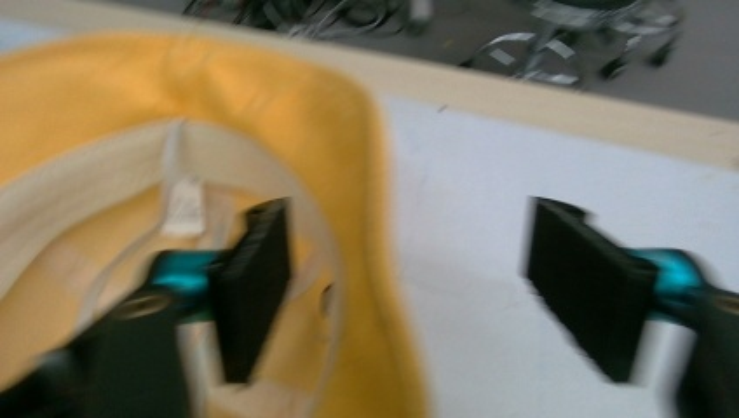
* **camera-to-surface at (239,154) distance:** 21 cm.
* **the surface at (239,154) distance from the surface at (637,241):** 22 cm.
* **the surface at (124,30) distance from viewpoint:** 30 cm.
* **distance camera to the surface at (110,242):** 20 cm.
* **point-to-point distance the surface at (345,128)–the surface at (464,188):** 8 cm.
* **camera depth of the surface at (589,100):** 27 cm.
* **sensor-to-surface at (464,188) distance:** 22 cm.
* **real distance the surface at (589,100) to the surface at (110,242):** 32 cm.
